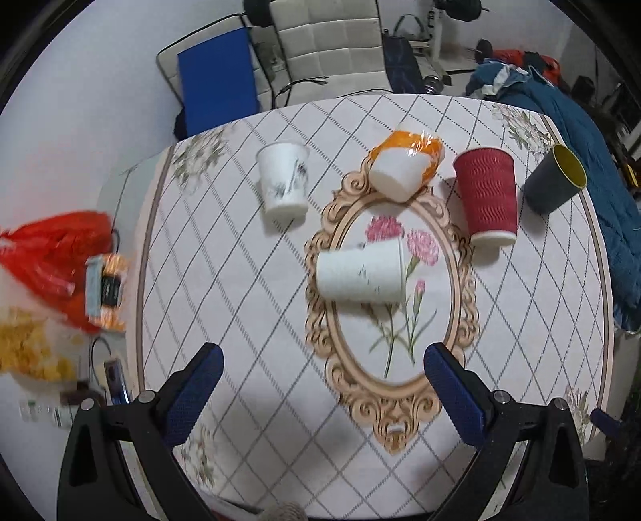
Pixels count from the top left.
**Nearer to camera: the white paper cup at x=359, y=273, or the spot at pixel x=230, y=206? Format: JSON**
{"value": "white paper cup at x=359, y=273"}

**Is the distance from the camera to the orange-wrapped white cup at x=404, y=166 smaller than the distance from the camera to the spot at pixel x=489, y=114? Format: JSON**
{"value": true}

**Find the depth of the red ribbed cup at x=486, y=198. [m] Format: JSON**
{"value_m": 0.219}

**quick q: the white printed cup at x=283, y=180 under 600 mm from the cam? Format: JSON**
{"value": true}

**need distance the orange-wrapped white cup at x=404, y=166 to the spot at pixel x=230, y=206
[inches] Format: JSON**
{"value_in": 9.9}

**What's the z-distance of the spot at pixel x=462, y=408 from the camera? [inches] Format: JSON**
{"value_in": 2.8}

